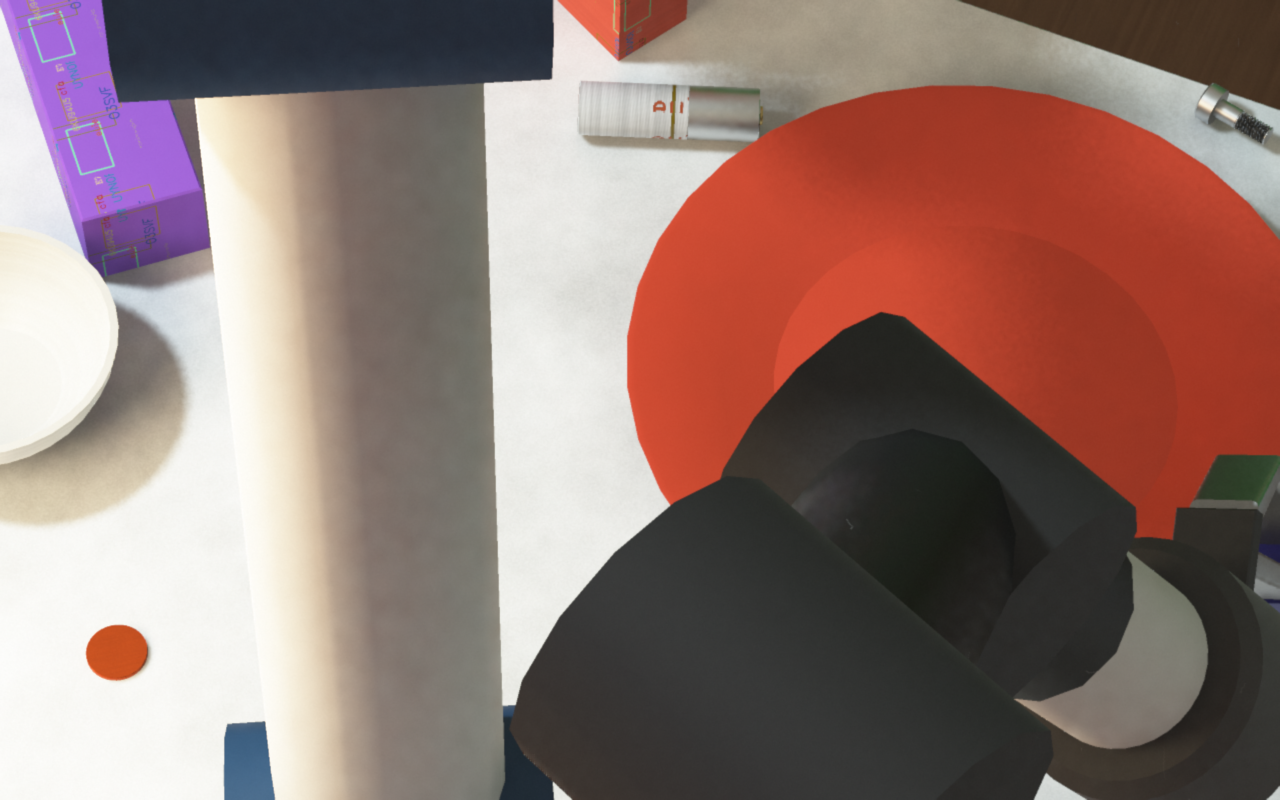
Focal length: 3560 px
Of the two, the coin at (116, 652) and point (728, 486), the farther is the coin at (116, 652).
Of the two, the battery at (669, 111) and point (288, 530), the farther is the battery at (669, 111).
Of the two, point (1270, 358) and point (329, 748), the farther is point (1270, 358).
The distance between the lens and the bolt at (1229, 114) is 4.5 ft.
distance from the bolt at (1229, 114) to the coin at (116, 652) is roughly 1.6 ft
